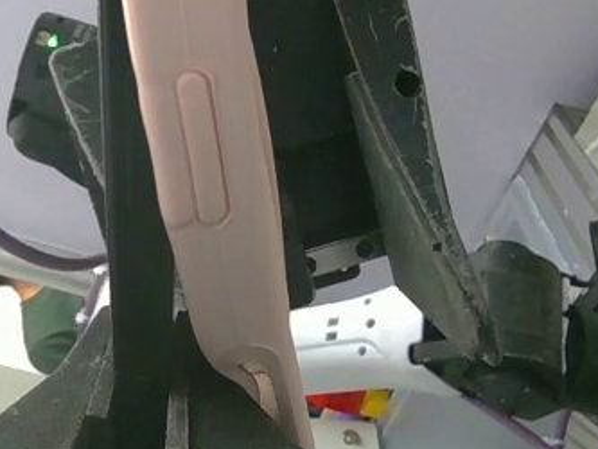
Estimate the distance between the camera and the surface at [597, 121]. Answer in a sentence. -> The surface at [597, 121] sits about 66.7 centimetres away.
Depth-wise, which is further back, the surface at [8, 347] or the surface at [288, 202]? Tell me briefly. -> The surface at [8, 347], I'd say.
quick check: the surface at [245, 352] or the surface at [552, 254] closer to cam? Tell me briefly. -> Should be the surface at [245, 352].
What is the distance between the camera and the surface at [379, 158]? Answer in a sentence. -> It's roughly 22.1 centimetres from the lens.
